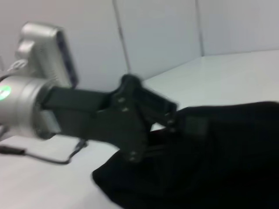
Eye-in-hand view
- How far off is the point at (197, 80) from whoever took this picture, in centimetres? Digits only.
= 84.8
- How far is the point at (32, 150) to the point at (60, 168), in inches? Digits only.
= 6.0
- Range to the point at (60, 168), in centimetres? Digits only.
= 46.6
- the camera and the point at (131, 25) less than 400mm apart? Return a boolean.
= False
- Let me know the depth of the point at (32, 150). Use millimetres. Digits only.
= 583
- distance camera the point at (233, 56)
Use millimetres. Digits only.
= 1070
